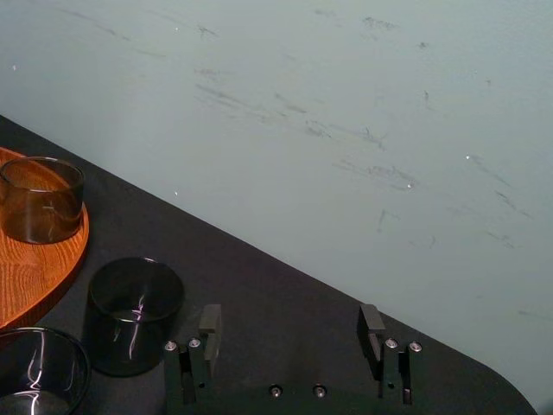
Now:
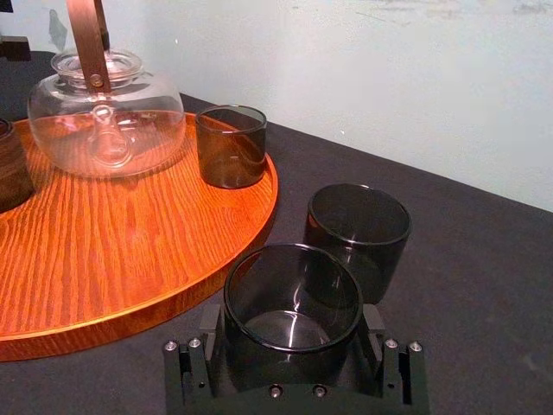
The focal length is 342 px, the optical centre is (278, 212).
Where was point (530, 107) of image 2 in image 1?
[315, 202]
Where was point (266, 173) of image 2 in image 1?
[81, 229]
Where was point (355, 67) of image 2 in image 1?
[190, 140]
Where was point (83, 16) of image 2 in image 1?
out of view
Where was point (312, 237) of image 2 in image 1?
[89, 310]
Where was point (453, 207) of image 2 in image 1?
[252, 275]
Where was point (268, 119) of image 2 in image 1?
[106, 168]
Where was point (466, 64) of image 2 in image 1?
[273, 159]
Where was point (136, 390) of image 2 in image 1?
out of view
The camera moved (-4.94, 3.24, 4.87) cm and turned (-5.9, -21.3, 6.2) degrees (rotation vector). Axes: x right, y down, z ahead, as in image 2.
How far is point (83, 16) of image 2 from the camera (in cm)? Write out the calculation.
Same point in image 1: out of view, so can't triangulate
Depth ≈ 24.6 cm
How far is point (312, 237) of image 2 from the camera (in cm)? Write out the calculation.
Same point in image 1: (89, 310)
Lens distortion: small
Corrected for the turn = (89, 310) rotated by (5.9, 21.3, -6.2) degrees = (242, 275)
Disparity in x = 242 − 312 = -70 px
Pixels from centre = 242 − 278 = -36 px
Depth = (focal length × move right − pixels from centre × move ahead) ÷ disparity = (342 × (-4.94) − (-36) × 4.87) ÷ (-70) = (-1689.48 − (-175.32)) ÷ (-70) = -1514.16 ÷ (-70) = 21.6 cm
